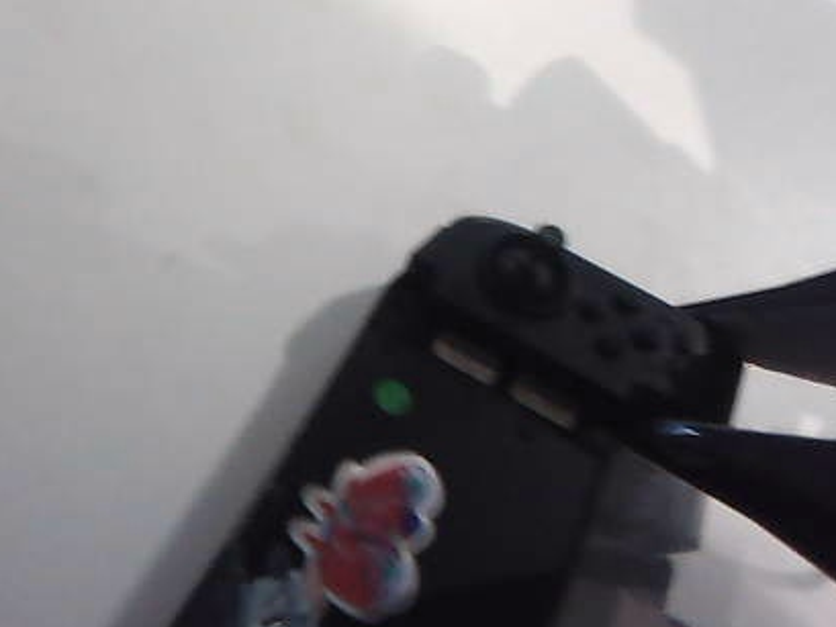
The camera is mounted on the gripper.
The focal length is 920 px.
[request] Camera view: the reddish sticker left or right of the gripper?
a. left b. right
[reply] b
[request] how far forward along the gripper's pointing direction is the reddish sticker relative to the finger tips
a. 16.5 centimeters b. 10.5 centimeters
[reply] b
